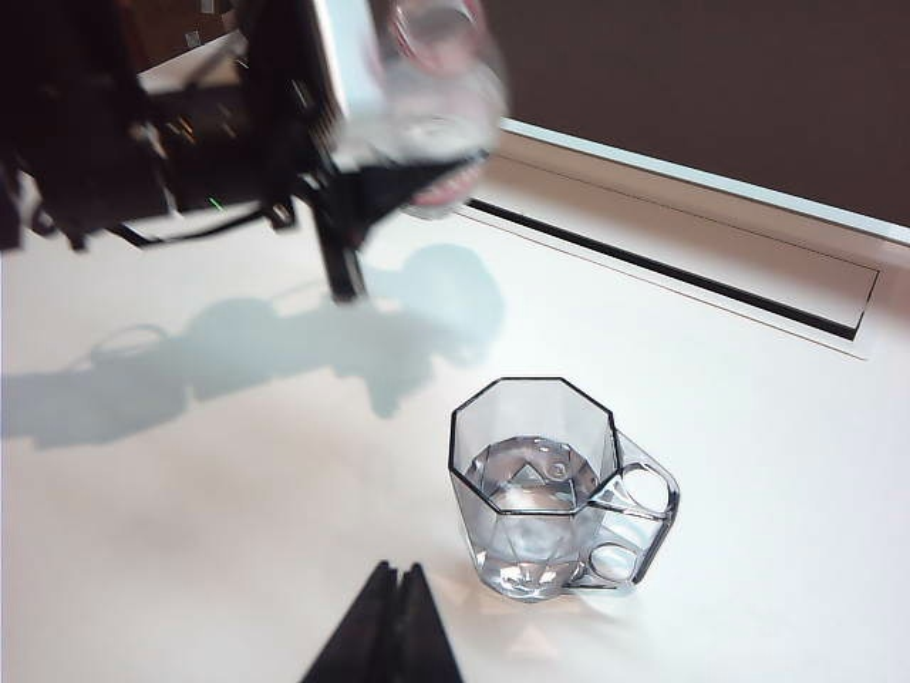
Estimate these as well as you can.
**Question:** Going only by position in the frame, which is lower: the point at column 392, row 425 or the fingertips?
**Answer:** The fingertips.

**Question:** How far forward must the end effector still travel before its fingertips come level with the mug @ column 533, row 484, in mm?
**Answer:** About 211mm.

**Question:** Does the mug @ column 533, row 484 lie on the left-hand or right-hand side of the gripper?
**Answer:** Right.

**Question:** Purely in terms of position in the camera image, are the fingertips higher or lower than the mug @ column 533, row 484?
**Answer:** Lower.

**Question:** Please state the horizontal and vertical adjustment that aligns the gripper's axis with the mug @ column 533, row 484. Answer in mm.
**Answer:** 45mm right / 183mm down.

